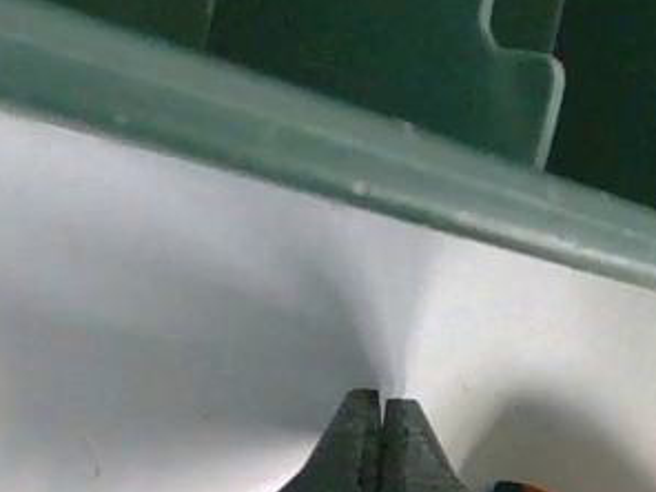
From the lens, pixel column 315, row 158 is about 54 millimeters away.
Checking pixel column 406, row 36 against pixel column 147, row 220, the one with less depth is pixel column 406, row 36.
Measured point to point, pixel column 406, row 36 and pixel column 637, row 433 are 125 millimeters apart.
For pixel column 464, row 98 versus pixel column 433, row 388, the deeper object is pixel column 433, row 388.
A string stretched from pixel column 147, row 220 to pixel column 433, row 388 would measure 56 millimeters.
When pixel column 16, row 473 and pixel column 637, row 433 are compared by camera distance, the farther is pixel column 637, row 433.
The direct distance between pixel column 16, row 473 and pixel column 464, row 98 works out to 86 millimeters.
